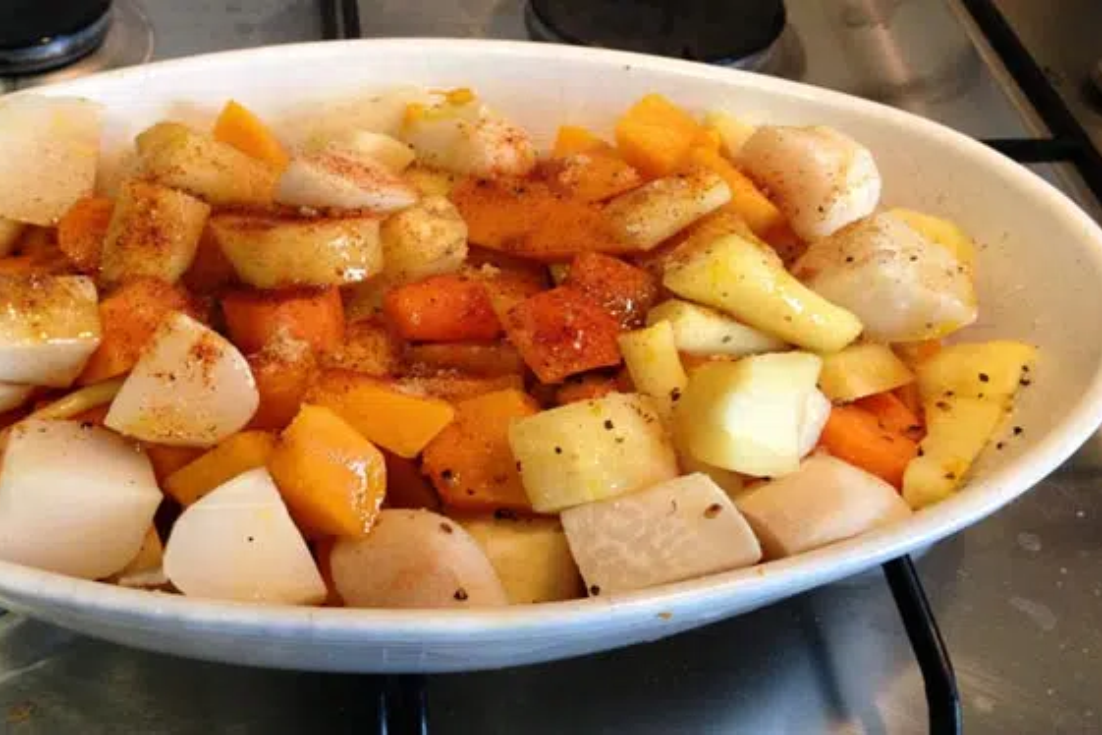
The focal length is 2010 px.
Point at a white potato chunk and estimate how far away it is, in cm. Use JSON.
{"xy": [659, 537], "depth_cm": 45.8}
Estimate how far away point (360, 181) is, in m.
0.530
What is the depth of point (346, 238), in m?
0.513
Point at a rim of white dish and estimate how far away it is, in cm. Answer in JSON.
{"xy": [411, 618], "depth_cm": 42.8}
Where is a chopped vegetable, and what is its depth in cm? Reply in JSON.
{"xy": [382, 409], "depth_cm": 48.4}
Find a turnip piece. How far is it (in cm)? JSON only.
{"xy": [69, 500], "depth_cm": 46.3}
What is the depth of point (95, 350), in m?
0.497
